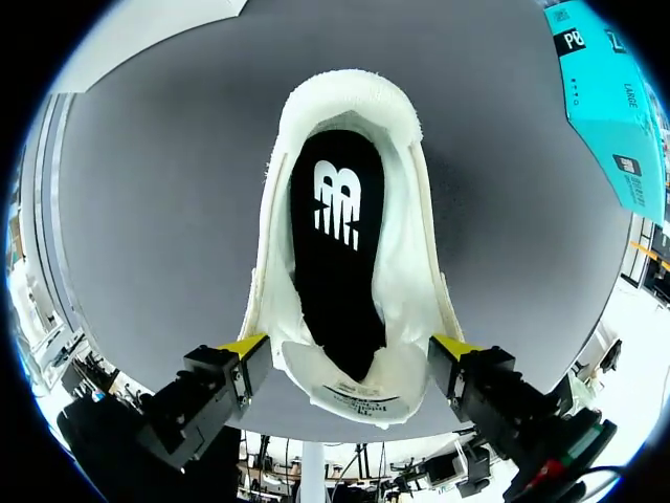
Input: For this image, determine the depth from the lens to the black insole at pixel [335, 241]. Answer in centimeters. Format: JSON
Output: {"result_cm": 15}
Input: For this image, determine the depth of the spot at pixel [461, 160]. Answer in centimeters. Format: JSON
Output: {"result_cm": 16}
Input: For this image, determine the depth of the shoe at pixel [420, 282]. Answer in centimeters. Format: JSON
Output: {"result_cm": 11}
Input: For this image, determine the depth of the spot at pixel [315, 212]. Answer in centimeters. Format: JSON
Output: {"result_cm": 14}
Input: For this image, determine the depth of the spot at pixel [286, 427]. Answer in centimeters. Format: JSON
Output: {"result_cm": 32}
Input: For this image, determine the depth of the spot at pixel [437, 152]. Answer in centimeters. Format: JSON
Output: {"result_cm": 16}
